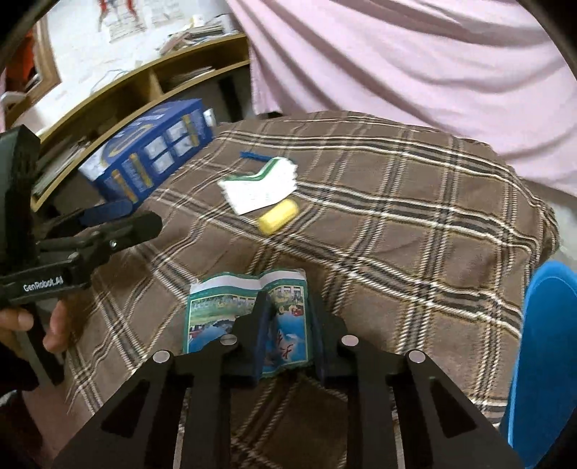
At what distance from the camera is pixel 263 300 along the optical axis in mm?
103

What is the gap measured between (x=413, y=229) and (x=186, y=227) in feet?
0.594

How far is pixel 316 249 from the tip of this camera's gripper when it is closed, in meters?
0.039

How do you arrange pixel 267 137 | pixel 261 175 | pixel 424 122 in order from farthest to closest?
pixel 424 122
pixel 267 137
pixel 261 175

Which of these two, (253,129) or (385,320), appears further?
(253,129)

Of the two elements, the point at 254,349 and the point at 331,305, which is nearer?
the point at 254,349

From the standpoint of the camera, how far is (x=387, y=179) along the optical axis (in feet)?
0.546

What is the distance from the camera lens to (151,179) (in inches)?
9.47

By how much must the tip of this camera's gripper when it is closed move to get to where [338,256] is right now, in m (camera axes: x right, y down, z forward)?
(0.032, -0.026, 0.008)

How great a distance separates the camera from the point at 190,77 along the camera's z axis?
0.608 meters

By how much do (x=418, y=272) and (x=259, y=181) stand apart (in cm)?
15.3

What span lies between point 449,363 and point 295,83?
925 millimetres

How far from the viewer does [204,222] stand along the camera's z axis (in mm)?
178

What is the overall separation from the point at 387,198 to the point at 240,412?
0.174 m

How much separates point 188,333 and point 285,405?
62 mm

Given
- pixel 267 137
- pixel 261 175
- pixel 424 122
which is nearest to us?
pixel 261 175

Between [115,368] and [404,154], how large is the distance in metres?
0.289

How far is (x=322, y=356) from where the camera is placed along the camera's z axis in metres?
0.071

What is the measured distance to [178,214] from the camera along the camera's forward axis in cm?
19.5

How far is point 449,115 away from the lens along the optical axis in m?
0.496

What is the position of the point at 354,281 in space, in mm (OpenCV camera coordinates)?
(40, 24, 122)

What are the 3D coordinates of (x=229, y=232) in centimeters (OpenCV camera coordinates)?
(-4.3, -0.6, 16.5)

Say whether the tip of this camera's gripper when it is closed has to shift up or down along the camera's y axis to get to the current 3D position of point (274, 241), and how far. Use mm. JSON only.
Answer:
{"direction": "up", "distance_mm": 36}

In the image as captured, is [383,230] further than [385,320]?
Yes

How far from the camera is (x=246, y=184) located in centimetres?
19.2

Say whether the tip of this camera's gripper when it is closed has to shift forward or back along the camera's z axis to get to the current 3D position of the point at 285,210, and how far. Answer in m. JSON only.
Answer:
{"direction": "forward", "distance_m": 0.031}

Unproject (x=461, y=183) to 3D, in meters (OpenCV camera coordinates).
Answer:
(0.143, -0.047, 0.135)
